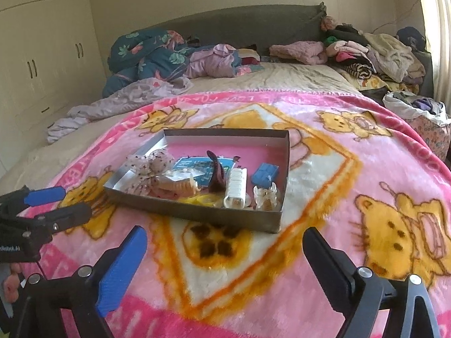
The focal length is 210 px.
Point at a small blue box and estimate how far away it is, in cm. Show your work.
Pixel: (265, 173)
Opposite edges: (255, 171), (275, 179)
Size in pixels = √((275 − 255)² + (179 − 171)²) = 22 px
True size ≈ 3.3 cm
Depth = focal length × true size ÷ size in pixels = 210 × 3.3 ÷ 22 = 31.5 cm
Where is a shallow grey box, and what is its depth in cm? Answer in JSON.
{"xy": [193, 213], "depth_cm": 27.4}
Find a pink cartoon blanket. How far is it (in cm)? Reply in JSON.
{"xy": [360, 161], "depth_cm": 34.1}
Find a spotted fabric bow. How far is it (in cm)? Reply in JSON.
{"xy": [151, 163], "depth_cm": 34.4}
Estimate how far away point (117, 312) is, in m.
0.186
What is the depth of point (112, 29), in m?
1.966
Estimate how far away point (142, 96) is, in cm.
96.2
